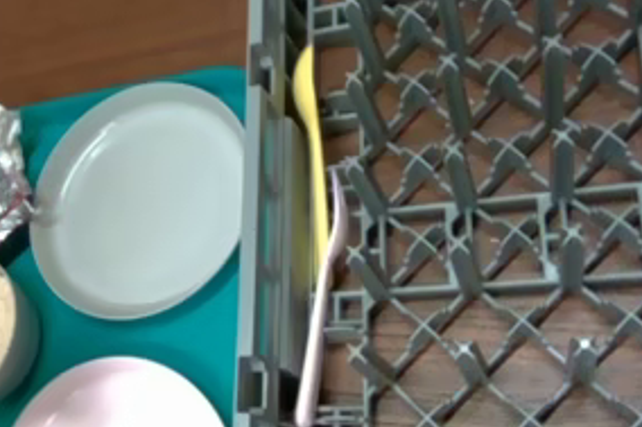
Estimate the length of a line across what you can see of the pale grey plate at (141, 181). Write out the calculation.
Physical span: about 18.3 cm
Edge pixels: (131, 318), (142, 87)
Apparent span = sqrt((142 - 131)^2 + (318 - 87)^2) = 231 px
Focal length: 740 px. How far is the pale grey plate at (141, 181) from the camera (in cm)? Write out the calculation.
Distance from the camera = focal length * physical span / apparent span = 740 * 18.3 / 231 = 58.6 cm
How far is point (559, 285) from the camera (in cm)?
41.3
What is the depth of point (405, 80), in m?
0.474
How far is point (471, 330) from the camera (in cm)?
43.1
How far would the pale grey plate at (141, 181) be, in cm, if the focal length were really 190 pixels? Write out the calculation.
Distance from the camera = focal length * physical span / apparent span = 190 * 18.3 / 231 = 15.1 cm
